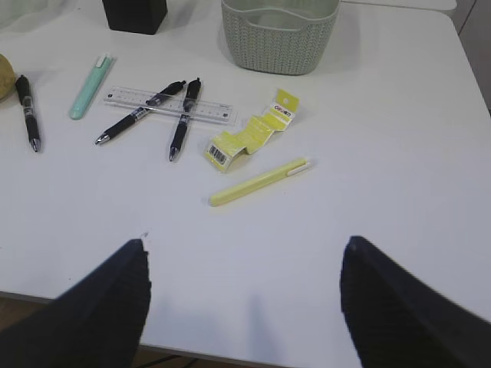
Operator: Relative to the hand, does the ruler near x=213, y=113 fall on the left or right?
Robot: left
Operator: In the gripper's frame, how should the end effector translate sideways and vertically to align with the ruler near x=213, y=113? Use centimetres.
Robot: left: 3.0 centimetres; down: 5.5 centimetres
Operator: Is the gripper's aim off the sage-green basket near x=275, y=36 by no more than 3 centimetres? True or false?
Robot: false
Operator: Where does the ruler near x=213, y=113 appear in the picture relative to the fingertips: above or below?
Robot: above
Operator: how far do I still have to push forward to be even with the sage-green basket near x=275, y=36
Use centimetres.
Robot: 40.1 centimetres
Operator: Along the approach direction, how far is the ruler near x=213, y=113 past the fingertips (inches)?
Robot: 13.8 inches
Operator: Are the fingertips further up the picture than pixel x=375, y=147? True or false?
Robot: false
